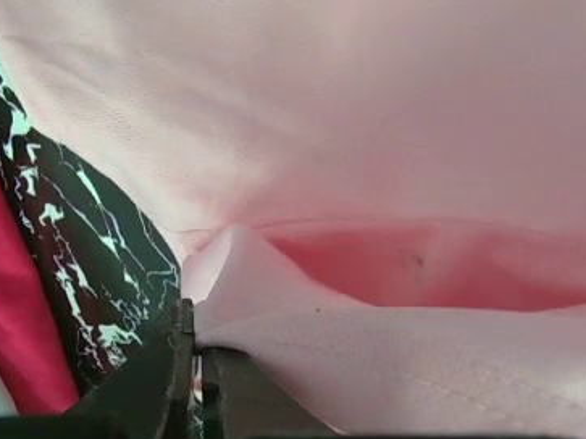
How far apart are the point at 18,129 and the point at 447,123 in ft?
0.598

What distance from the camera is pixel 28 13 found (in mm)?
203

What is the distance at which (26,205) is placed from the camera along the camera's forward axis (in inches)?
11.53

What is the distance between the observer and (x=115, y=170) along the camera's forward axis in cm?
22.4

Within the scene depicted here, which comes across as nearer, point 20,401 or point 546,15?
point 546,15

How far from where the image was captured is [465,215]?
182 millimetres

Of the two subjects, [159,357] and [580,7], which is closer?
[159,357]

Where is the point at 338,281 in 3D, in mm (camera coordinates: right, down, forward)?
(14, 20, 201)

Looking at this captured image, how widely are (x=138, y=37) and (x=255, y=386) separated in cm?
13.2

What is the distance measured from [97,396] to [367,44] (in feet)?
0.375

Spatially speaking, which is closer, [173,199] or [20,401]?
[173,199]

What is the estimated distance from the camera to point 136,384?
0.306 feet

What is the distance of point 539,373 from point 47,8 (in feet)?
0.586

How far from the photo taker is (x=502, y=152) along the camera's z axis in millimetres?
168

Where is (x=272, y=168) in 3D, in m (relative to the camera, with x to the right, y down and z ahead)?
(-0.007, -0.016, 0.198)

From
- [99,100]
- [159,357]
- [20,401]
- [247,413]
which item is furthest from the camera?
[20,401]

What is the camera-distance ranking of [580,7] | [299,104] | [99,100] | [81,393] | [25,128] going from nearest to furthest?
[580,7] < [299,104] < [99,100] < [25,128] < [81,393]

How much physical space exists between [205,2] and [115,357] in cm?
22.8

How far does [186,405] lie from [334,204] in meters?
0.115

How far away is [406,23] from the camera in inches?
6.23

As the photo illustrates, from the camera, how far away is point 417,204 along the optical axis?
0.186m

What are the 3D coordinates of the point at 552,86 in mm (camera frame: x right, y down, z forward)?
(59, -31, 154)

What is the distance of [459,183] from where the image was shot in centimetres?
17.7
